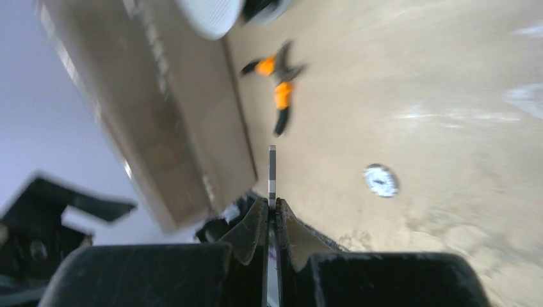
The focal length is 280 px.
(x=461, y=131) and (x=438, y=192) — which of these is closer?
(x=461, y=131)

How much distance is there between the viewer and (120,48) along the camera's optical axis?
0.352 metres

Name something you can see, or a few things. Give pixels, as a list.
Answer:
- chip (272, 167)

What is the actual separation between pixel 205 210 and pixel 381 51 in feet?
1.421

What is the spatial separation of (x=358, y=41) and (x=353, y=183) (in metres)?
0.165

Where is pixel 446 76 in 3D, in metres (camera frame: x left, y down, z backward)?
(-0.121, -0.058, -0.196)

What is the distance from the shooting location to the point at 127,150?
410 mm

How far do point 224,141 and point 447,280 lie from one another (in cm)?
47.6

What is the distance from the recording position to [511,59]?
16.2cm

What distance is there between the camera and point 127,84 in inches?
14.70

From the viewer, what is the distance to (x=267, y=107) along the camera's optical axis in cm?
42.4

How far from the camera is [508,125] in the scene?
0.178m

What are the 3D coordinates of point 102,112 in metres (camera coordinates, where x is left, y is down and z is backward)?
(0.233, -0.060, -0.367)

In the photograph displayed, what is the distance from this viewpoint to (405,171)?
0.867 ft

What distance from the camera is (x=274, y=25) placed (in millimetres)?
324

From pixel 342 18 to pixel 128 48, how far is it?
27.6 cm

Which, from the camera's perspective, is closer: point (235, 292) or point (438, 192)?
point (235, 292)

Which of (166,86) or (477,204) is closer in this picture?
(477,204)
